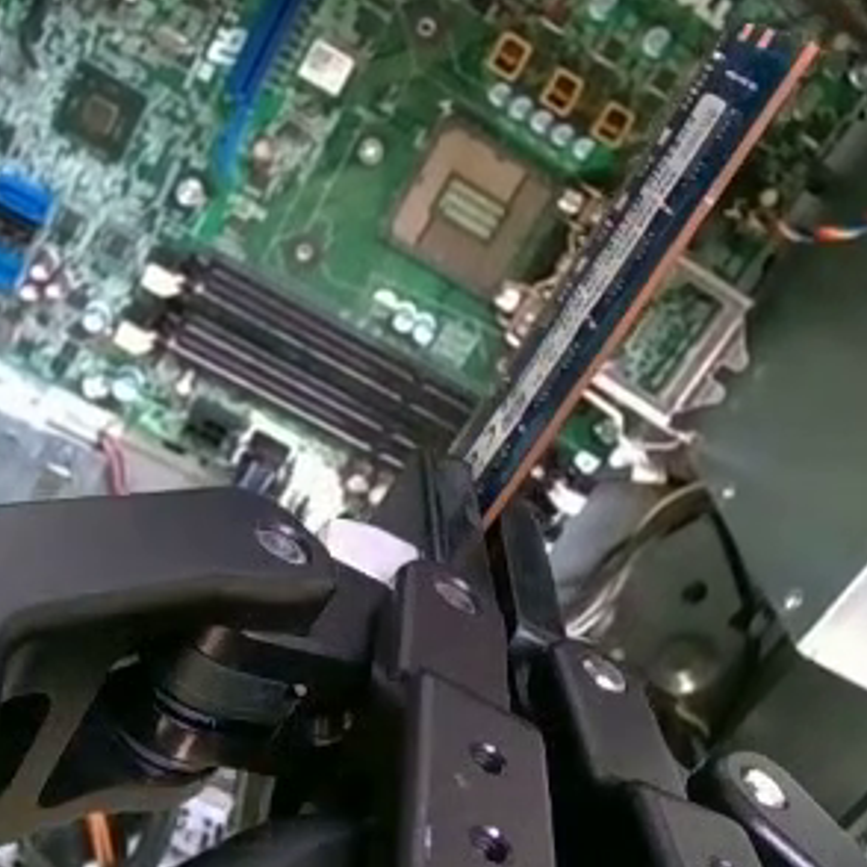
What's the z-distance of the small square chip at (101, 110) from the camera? It's about 345 mm away.
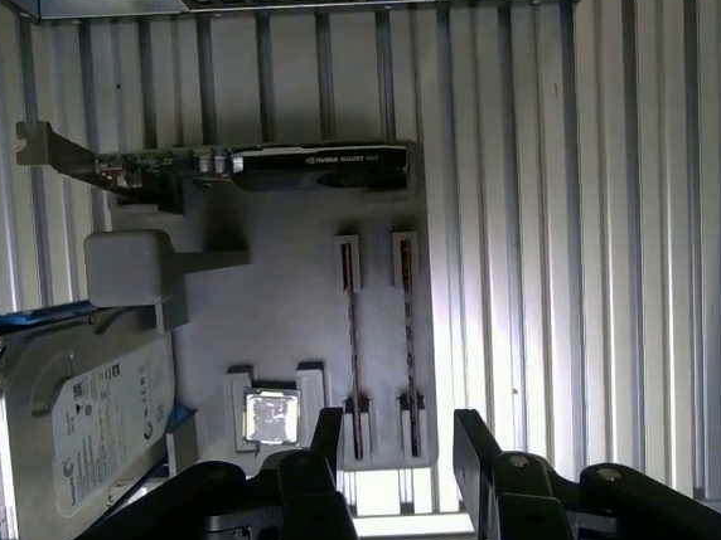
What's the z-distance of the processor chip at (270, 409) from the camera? It's about 320 mm away.
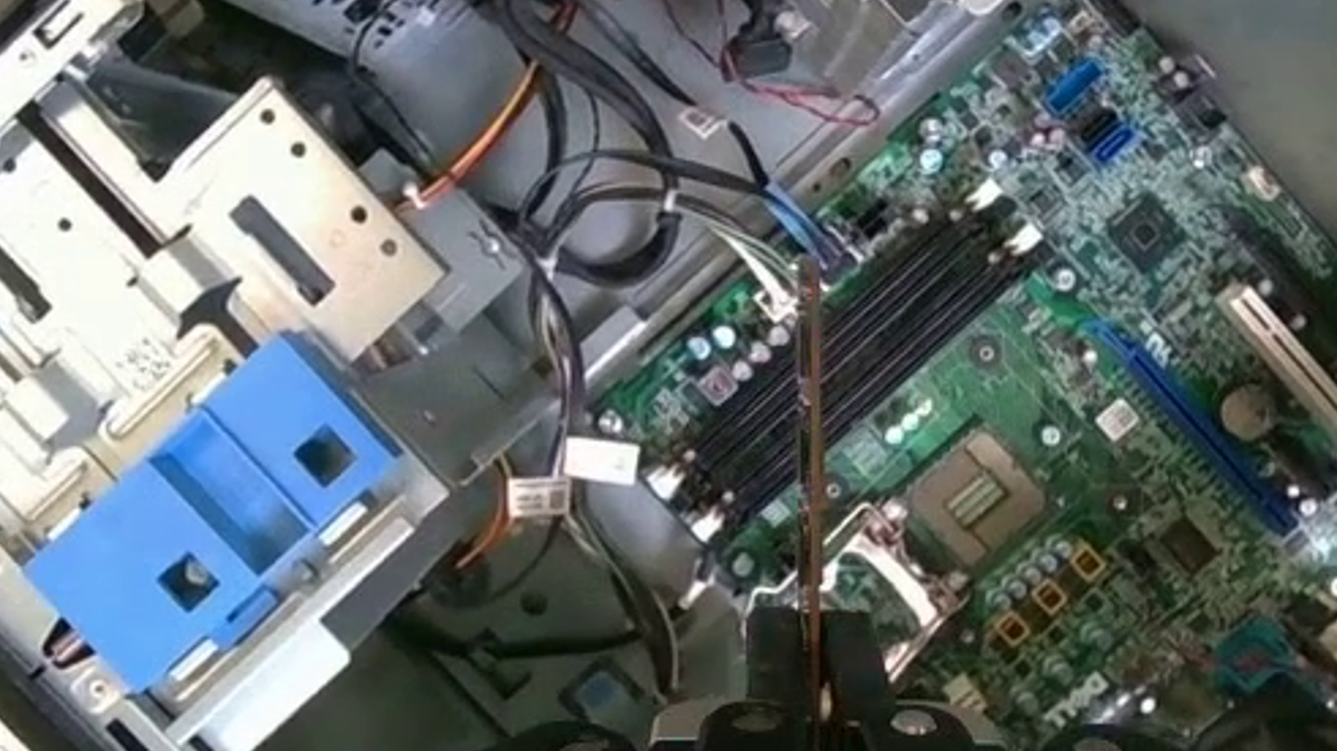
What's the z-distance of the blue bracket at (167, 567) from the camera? It's about 241 mm away.
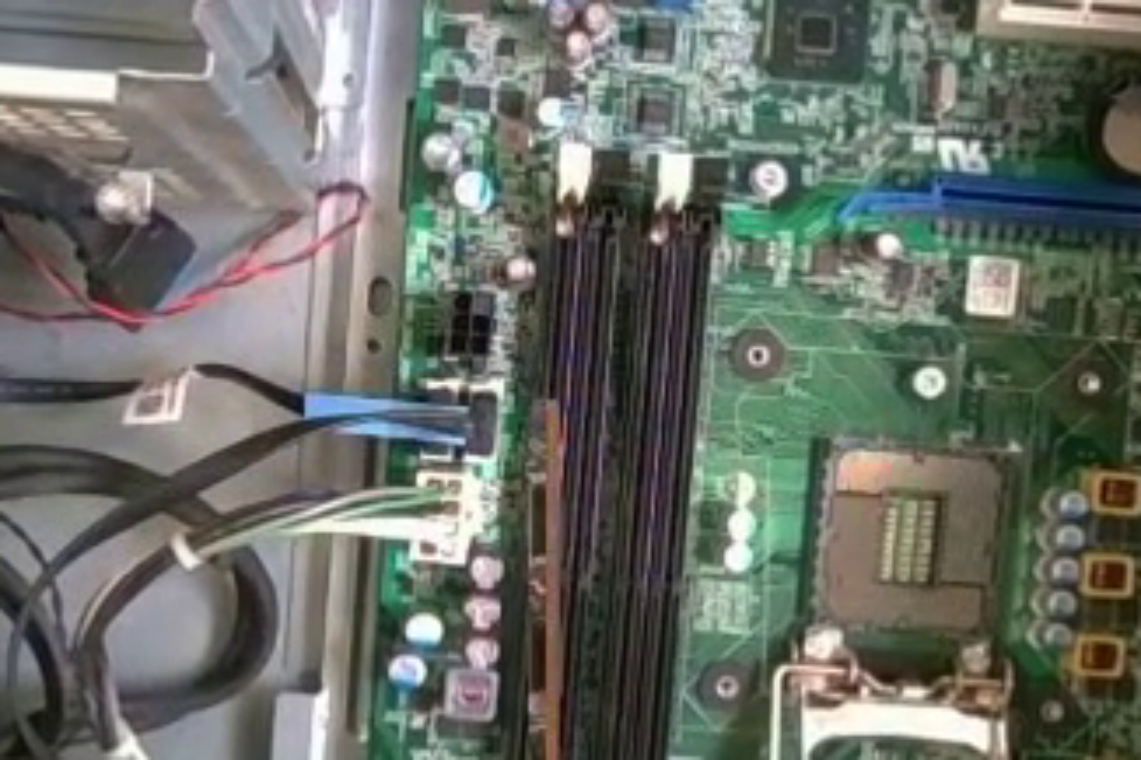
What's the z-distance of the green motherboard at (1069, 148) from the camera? It's about 306 mm away.
